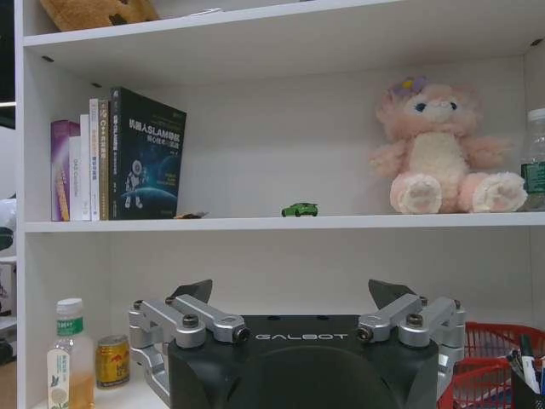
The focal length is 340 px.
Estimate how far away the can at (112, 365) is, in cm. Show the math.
True size ≈ 9.7 cm
Edge pixels: (112, 336), (112, 386)
Size in pixels = 386 - 336 = 50 px
Distance = focal length × true size / size in pixels = 340 × 9.7 / 50 = 66.0 cm
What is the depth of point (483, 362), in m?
0.523
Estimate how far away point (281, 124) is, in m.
0.769
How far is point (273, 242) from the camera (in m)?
0.775
